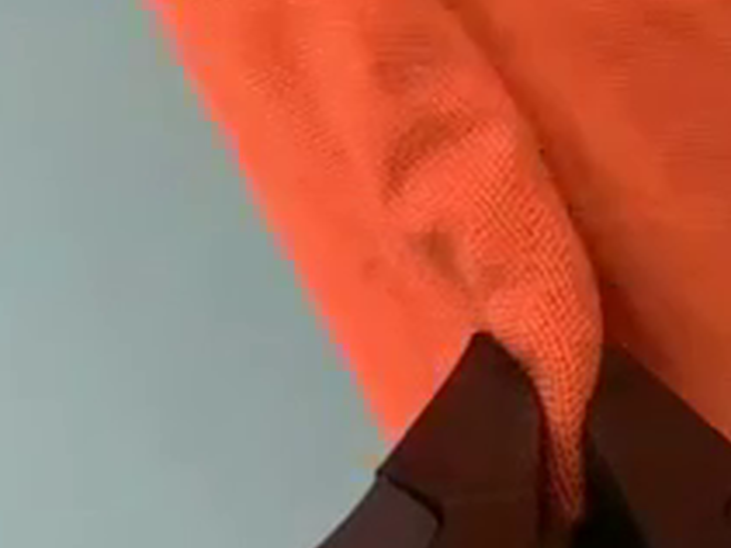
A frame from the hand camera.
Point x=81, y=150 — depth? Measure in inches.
7.2
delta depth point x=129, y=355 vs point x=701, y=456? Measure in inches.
4.0
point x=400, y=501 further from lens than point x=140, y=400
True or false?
false
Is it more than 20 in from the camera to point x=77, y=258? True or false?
false
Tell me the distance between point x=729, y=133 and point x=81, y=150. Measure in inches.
4.0
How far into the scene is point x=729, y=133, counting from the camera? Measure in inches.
5.5
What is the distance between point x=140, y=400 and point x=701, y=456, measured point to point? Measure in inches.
4.6
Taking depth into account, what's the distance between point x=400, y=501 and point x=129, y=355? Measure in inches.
4.4
